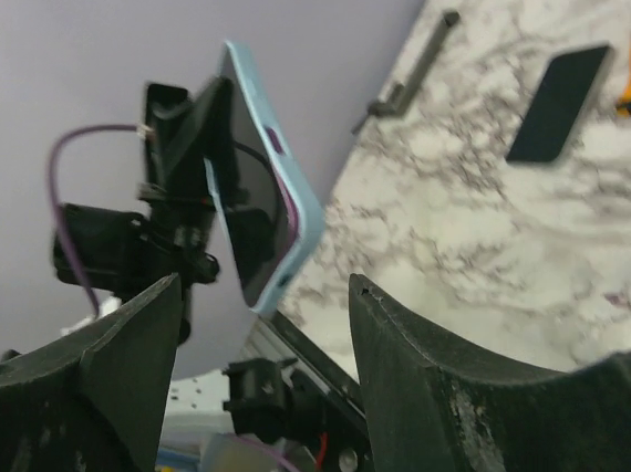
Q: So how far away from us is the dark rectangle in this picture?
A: 48.8 cm
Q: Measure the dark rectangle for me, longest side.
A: 14.7 cm
